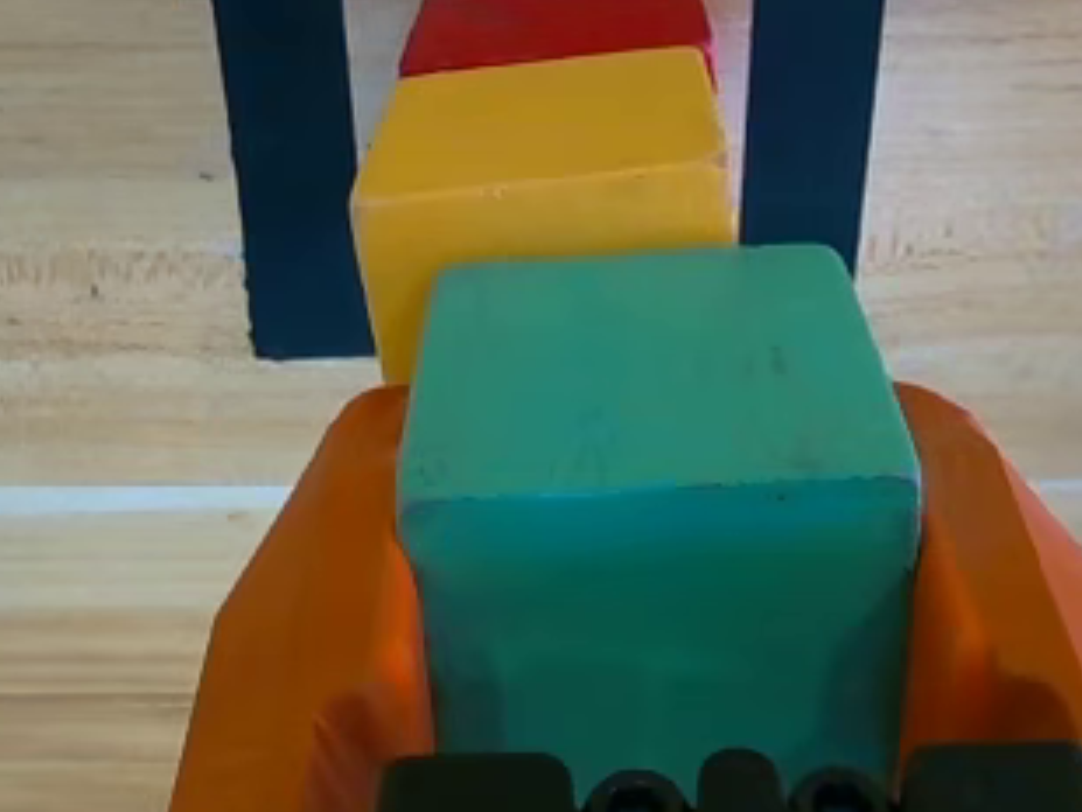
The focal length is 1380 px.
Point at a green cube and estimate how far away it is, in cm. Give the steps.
Position in the image: (660, 484)
Opposite edges: (404, 540), (918, 506)
Span in the image = sqrt((918 - 404)**2 + (540 - 506)**2) = 515 px
Physical span ~ 4.1 cm
Depth = focal length * physical span / span in the image = 1380 * 4.1 / 515 = 11.0 cm
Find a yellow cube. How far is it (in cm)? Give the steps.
Position in the image: (600, 152)
Opposite edges: (358, 239), (722, 166)
Span in the image = sqrt((722 - 358)**2 + (239 - 166)**2) = 371 px
Physical span ~ 3.7 cm
Depth = focal length * physical span / span in the image = 1380 * 3.7 / 371 = 13.8 cm
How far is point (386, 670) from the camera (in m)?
0.101
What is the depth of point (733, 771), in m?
0.084
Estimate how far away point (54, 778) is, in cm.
29.0
